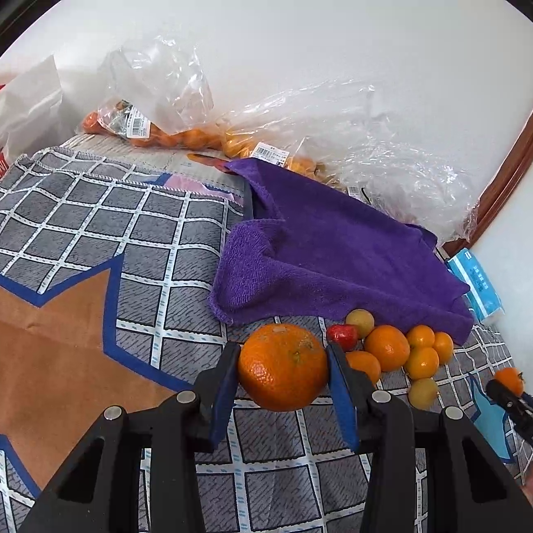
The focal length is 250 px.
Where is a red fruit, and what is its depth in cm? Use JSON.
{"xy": [342, 333], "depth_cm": 17.8}
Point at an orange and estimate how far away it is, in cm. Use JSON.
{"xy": [283, 363], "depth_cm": 9.4}
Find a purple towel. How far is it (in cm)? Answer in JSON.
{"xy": [317, 252], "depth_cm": 26.4}
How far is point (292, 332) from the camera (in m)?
0.108
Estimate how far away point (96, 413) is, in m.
0.084
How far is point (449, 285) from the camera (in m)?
0.327
